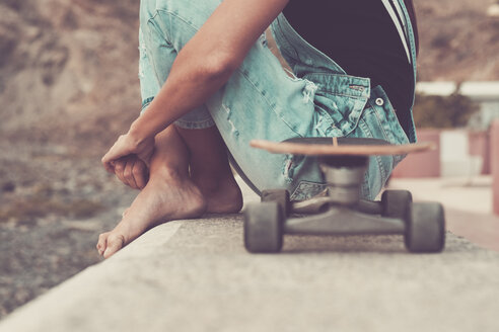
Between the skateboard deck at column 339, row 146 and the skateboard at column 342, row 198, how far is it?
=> Estimated: 68 millimetres.
